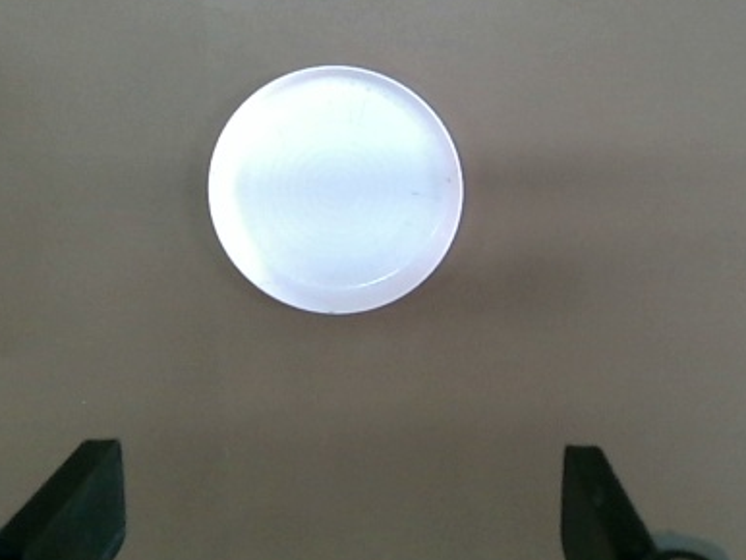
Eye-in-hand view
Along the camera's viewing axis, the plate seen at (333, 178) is 22.0 inches out.
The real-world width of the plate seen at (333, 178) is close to 7.3 inches.
